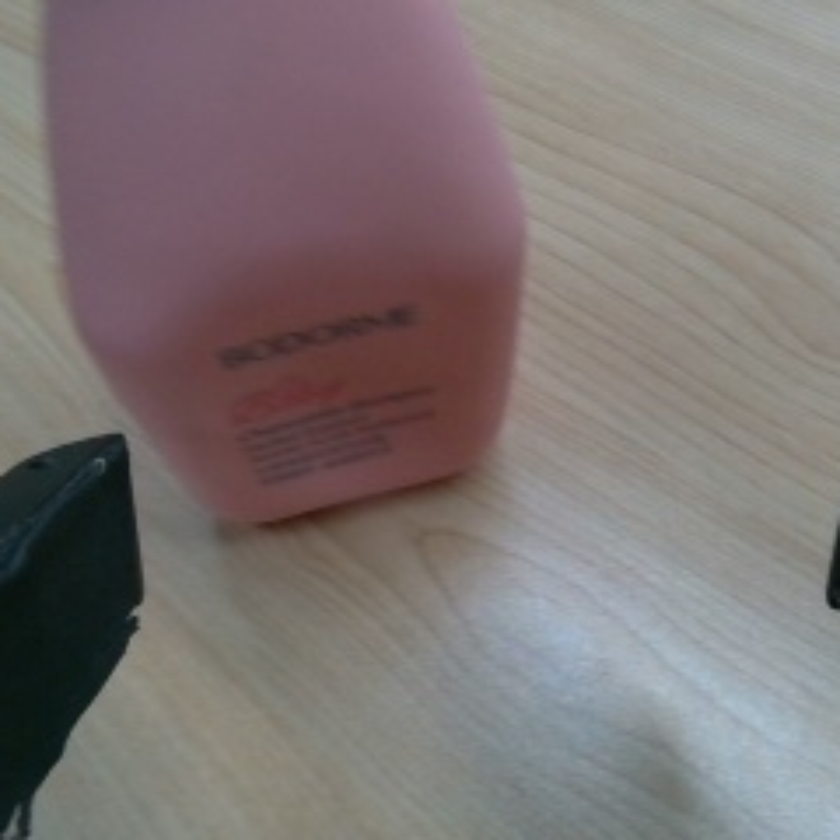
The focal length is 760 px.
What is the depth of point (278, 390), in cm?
12.0
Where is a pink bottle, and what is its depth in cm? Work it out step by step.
Pixel: (288, 264)
Edge pixels: (61, 262), (523, 262)
Span in the image = 523 - 61 = 462 px
Actual span ≈ 6.5 cm
Distance from the camera = focal length · actual span / span in the image = 760 · 6.5 / 462 = 10.7 cm
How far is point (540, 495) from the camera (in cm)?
16.3
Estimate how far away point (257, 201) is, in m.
0.10
